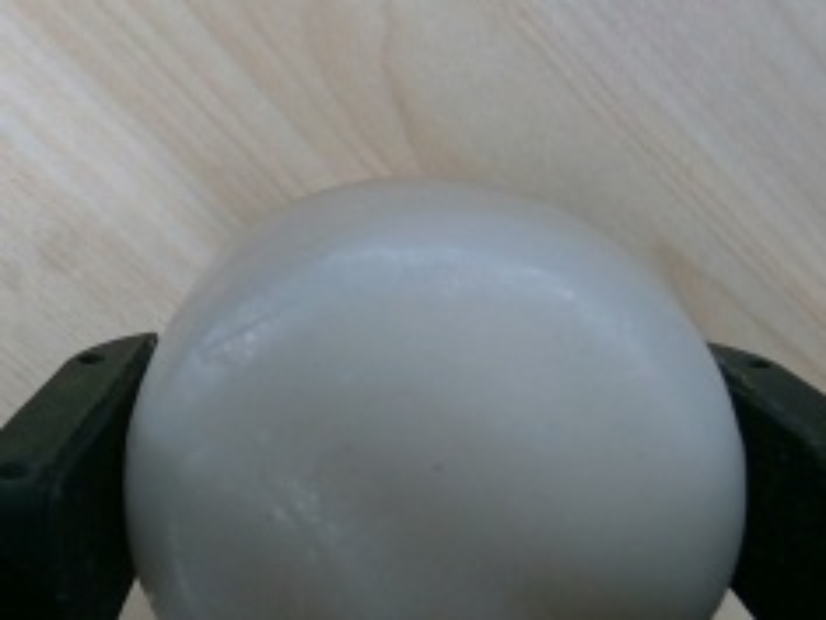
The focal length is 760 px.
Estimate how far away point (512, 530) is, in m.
0.070
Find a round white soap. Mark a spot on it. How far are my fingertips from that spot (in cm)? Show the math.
Where the fingertips would meet: at (408, 383), depth ≈ 11.2 cm
Round white soap: at (439, 488), depth ≈ 6.9 cm
Forward = object depth − fingertip depth = 6.9 − 11.2 = -4.3 cm
Right of the fingertips ≈ -0.1 cm
Down from the fingertips ≈ 0.7 cm
Distance = √(forward² + right² + down²) = √((-4.3)² + (-0.1)² + 0.7²) = 4.4 cm
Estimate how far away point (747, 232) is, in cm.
14.2
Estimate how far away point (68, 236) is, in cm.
14.4
